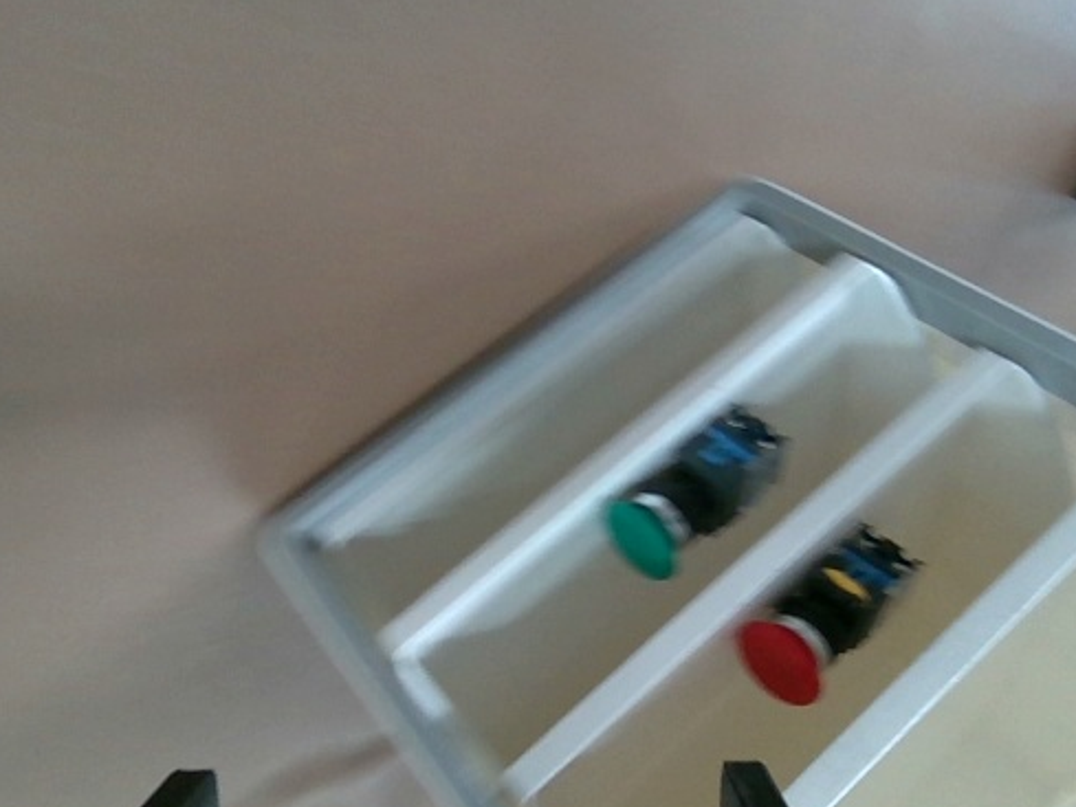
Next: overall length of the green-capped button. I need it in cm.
4 cm.
